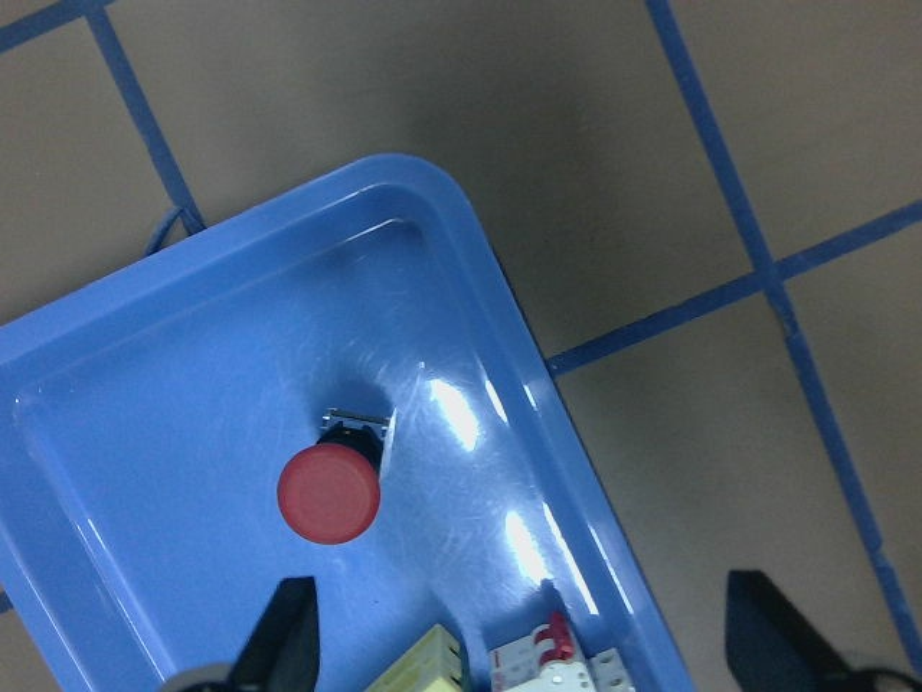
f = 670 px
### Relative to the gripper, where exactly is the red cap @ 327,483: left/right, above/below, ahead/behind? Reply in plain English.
0.061 m left, 0.001 m up and 0.075 m forward to get there.

